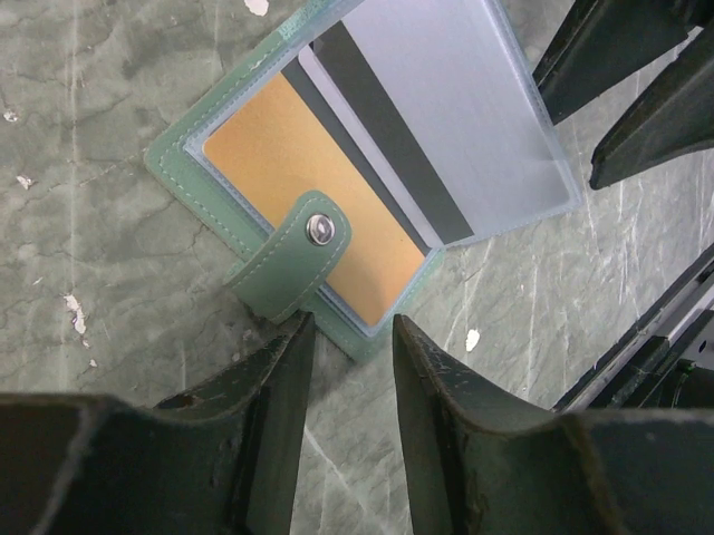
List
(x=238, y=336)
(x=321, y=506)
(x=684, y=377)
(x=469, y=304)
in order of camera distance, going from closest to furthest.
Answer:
(x=238, y=336)
(x=321, y=506)
(x=469, y=304)
(x=684, y=377)

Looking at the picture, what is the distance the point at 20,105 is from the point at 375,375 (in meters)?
0.139

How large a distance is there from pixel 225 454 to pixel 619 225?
29.4cm

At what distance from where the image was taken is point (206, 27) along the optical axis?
127mm

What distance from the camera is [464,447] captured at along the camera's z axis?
0.054m

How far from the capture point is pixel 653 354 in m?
0.326

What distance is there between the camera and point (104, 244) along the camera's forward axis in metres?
0.117

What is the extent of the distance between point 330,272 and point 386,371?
0.202 feet

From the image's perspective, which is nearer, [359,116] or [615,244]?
[359,116]

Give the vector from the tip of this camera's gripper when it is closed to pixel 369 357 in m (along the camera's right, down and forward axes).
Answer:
(0.004, 0.015, 0.021)

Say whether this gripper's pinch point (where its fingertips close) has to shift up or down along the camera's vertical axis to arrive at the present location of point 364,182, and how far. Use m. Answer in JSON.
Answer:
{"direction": "up", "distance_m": 0.049}

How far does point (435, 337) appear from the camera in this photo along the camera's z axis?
19.1cm

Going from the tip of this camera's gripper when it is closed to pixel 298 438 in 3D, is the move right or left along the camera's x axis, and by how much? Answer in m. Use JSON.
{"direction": "left", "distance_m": 0.018}

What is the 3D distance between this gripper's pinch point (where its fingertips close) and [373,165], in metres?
0.055

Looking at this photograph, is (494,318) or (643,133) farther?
(494,318)

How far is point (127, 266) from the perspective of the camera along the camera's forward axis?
12.0cm

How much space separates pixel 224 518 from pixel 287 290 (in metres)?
0.072

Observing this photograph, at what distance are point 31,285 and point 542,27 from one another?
24.2 cm

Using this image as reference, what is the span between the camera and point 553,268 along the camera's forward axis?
0.784 feet

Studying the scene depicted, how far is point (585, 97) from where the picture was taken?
0.454ft

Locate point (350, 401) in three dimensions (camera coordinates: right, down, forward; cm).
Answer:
(-0.2, 5.1, 16.8)

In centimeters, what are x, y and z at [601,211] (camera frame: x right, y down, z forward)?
(15.0, -3.6, 26.4)

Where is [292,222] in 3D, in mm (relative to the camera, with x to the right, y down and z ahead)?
(-18, -14, 126)

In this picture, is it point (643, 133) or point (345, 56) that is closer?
point (643, 133)

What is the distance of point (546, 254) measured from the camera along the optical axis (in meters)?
0.234

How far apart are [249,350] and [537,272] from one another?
0.159m

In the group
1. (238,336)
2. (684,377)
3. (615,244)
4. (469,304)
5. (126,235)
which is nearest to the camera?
(126,235)
